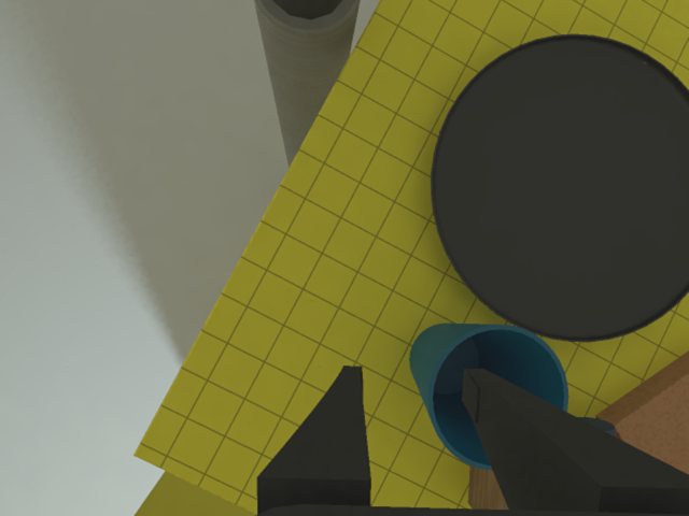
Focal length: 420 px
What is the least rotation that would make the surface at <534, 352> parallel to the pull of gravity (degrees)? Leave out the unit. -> 8
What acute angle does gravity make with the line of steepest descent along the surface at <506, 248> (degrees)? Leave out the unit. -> 90
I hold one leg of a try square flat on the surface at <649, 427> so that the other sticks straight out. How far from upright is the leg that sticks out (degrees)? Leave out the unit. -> 0
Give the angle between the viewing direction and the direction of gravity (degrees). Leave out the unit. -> 5
